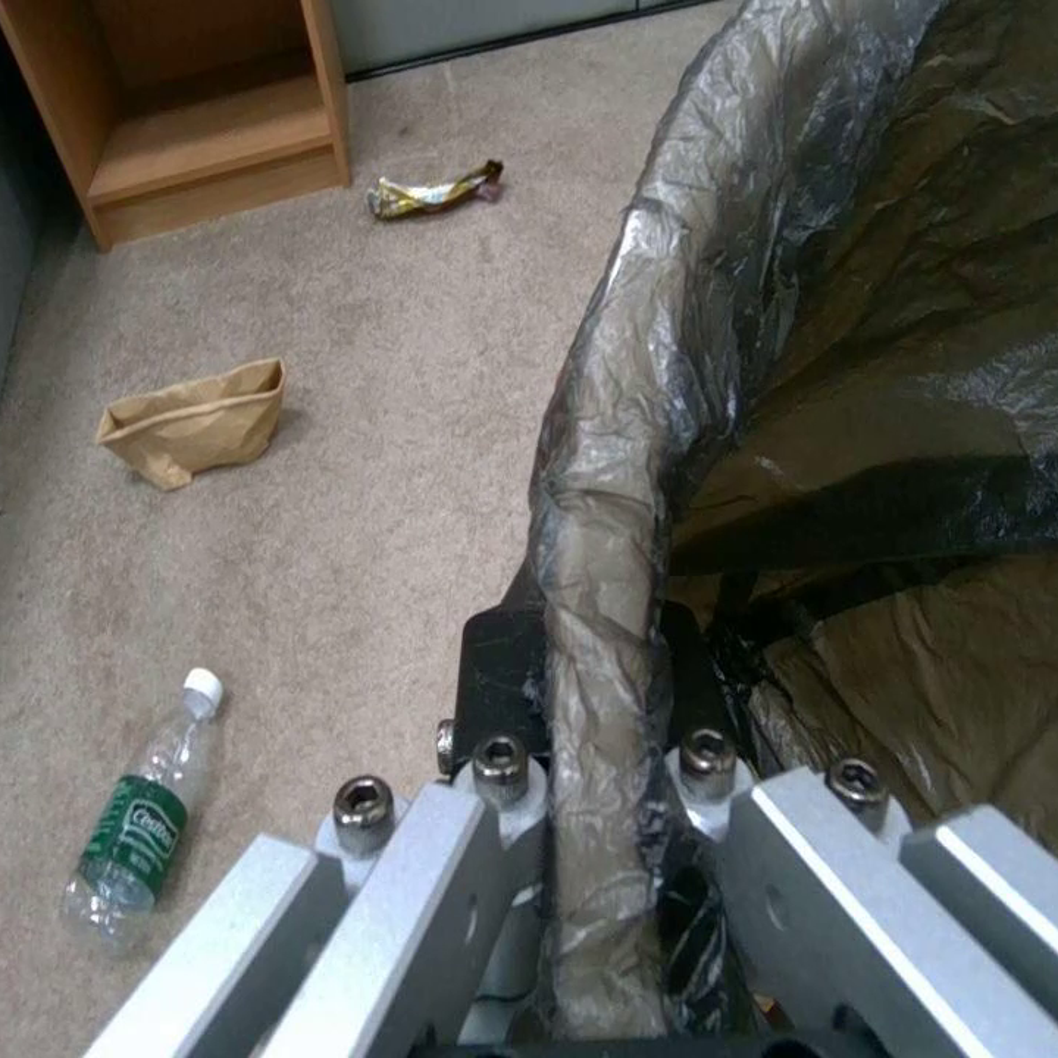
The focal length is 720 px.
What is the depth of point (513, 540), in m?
0.68
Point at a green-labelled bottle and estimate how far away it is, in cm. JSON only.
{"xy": [138, 825], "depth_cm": 50.7}
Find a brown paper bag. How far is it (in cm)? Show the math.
Pixel: (194, 422)
Edges: (115, 453), (280, 406)
Size in the image = sqrt((280 - 115)^2 + (453 - 406)^2) = 172 px
True size: about 17.2 cm
Depth = focal length * true size / size in the image = 720 * 17.2 / 172 = 72.0 cm
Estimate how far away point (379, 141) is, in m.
1.11
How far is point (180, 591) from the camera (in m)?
0.68
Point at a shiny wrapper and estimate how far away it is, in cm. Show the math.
Pixel: (435, 191)
Edges: (368, 202), (496, 181)
Size in the image = sqrt((496 - 368)^2 + (202 - 181)^2) = 130 px
True size: about 17.8 cm
Depth = focal length * true size / size in the image = 720 * 17.8 / 130 = 98.6 cm
